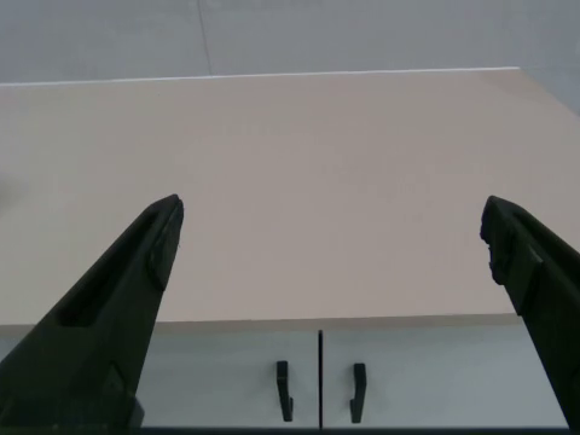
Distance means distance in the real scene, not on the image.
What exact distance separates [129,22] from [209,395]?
64.9 cm

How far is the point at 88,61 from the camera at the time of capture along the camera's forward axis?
2.500 ft

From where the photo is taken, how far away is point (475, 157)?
471 mm

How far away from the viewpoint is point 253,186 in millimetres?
440

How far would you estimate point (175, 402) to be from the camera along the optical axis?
1.562 feet

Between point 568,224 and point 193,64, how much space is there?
2.211 ft

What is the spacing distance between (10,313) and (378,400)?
37.3 centimetres

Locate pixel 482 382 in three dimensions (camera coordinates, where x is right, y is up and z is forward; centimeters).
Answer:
(20.3, -17.4, 40.5)

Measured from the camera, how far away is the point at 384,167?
460 mm

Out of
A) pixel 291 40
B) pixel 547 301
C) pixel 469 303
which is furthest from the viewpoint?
pixel 291 40

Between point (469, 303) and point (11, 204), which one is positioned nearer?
point (469, 303)

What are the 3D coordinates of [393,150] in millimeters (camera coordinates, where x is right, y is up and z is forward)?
(128, 83, 485)

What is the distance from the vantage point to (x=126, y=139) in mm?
521

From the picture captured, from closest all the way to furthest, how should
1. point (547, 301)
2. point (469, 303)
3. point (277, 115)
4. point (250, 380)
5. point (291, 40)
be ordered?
point (547, 301) → point (469, 303) → point (250, 380) → point (277, 115) → point (291, 40)

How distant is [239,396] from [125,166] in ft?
0.991

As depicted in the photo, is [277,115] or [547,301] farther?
[277,115]

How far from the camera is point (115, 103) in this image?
59.8 cm

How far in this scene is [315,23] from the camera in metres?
0.717

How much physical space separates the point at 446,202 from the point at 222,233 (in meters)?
0.235

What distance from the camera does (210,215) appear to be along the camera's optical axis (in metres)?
0.407

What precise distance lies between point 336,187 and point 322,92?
23.3cm

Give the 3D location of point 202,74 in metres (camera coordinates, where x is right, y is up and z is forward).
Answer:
(-0.171, 0.280, 0.776)
